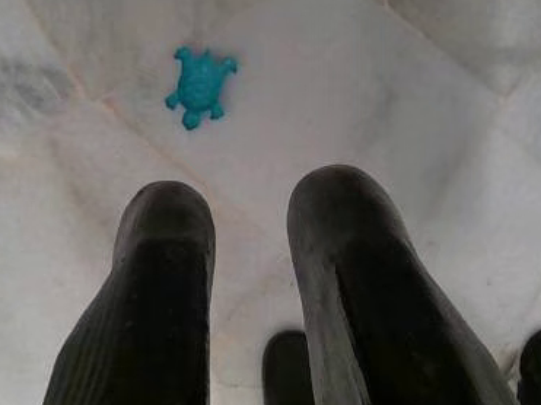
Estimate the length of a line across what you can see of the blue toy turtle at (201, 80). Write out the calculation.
True size ≈ 9.0 cm
Endpoints: (192, 128), (208, 50)
Apparent size = √((208 - 192)² + (128 - 50)²) = 80 px
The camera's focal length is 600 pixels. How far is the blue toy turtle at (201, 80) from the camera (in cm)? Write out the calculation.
Depth = focal length · true size / apparent size = 600 · 9.0 / 80 = 67.5 cm
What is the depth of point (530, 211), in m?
0.647
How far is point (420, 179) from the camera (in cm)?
65.2
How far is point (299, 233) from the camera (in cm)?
9.5
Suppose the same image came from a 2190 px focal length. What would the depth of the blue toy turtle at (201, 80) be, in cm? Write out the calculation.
Depth = focal length · true size / apparent size = 2190 · 9.0 / 80 = 246.4 cm
